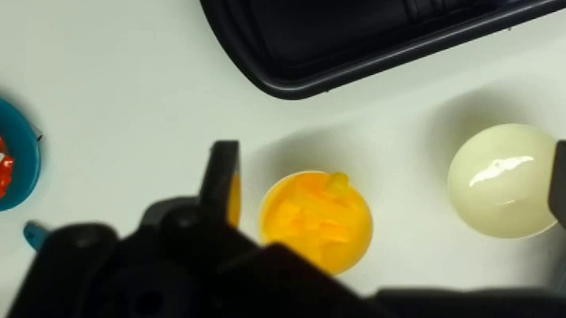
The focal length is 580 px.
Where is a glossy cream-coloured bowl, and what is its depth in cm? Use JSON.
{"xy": [503, 181], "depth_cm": 39.9}
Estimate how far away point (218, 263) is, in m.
0.097
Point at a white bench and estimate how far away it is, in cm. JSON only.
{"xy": [90, 36], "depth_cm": 42.3}
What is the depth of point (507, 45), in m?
0.396
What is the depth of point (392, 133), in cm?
41.8
